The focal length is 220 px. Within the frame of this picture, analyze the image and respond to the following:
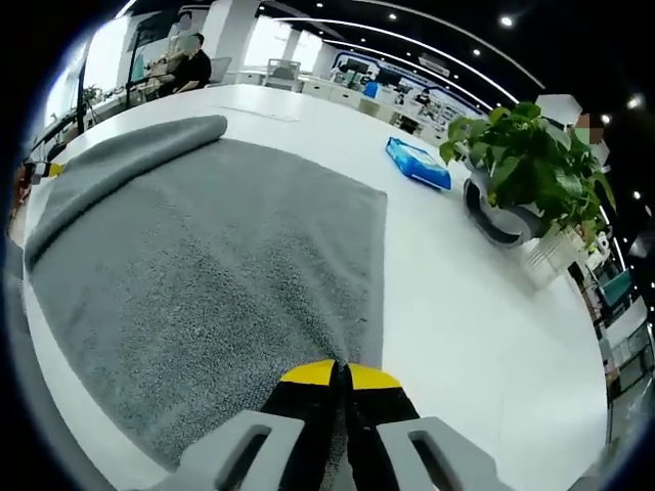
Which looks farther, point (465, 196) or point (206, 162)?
point (465, 196)

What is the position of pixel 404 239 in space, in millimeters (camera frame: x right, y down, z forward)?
(74, -23, 226)

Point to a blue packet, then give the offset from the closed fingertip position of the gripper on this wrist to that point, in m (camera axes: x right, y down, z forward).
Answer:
(417, 164), offset (0.138, -0.237, 0.227)

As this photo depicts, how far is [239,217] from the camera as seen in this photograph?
0.166 metres

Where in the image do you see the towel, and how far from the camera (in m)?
(215, 266), 0.129 m

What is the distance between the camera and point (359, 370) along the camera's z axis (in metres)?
0.095

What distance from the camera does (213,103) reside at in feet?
1.372

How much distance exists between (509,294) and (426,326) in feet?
0.612

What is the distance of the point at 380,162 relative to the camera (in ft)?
1.224

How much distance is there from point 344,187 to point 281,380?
218 millimetres

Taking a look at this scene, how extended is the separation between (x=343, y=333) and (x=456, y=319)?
4.57 inches

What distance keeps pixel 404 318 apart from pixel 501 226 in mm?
306

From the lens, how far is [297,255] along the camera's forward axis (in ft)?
0.516

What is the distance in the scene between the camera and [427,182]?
37.0 cm

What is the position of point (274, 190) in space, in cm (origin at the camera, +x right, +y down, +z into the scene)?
(-6.2, -7.1, 20.3)

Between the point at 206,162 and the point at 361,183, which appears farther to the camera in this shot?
the point at 361,183

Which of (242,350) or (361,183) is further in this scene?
(361,183)

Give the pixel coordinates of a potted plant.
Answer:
(522, 169)

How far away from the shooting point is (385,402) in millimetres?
70

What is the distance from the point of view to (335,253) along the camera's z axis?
0.562ft
